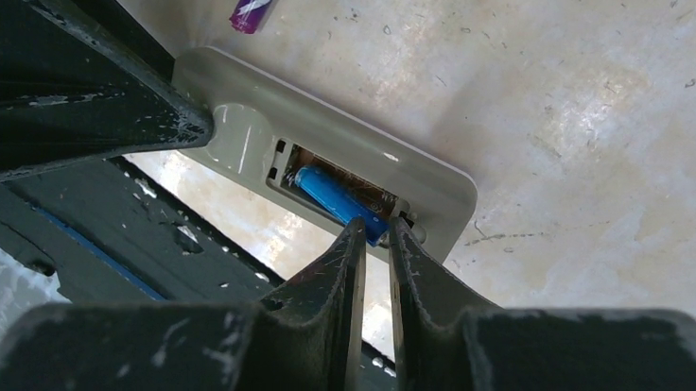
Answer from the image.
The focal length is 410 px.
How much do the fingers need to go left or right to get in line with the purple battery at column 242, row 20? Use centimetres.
left: 5.1 cm
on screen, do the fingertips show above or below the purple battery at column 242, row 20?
below
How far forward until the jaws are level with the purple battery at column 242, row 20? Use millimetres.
61 mm
